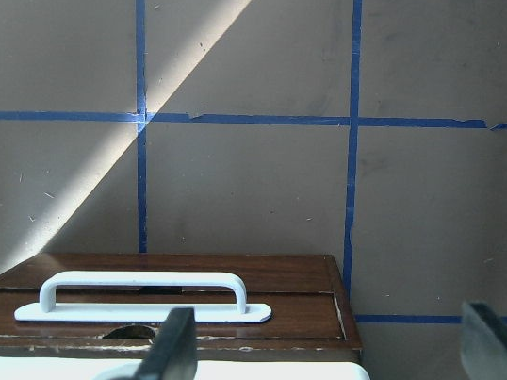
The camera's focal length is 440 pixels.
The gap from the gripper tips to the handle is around 271 mm.
